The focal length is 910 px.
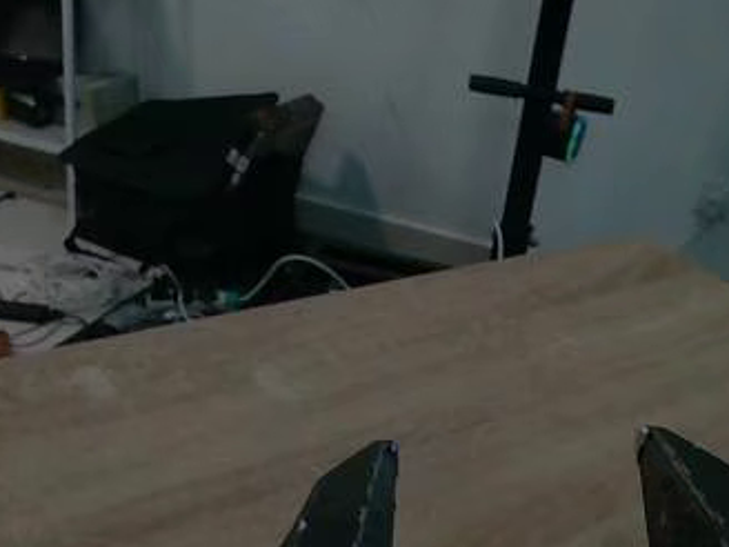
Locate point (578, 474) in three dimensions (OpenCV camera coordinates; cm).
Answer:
(11.4, 10.7, 46.1)

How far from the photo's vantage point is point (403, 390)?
51.8 cm

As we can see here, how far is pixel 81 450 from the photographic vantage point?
1.470 ft

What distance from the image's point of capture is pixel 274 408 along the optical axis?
0.49m

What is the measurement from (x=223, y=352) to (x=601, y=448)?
22.4cm

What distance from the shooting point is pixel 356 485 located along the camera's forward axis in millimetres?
95

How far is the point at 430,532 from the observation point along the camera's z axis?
41.4 cm

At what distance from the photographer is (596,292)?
2.128 feet

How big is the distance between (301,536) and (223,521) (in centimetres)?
34.4

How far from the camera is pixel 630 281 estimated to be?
66.8 cm

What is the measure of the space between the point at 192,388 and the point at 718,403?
31.3 centimetres

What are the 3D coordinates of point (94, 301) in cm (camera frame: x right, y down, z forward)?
(-48.2, 5.4, 167.7)

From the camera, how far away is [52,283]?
5.643 feet

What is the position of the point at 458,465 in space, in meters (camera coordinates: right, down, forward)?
(0.050, 0.100, 0.460)

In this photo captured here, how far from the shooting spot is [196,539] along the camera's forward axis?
0.40m
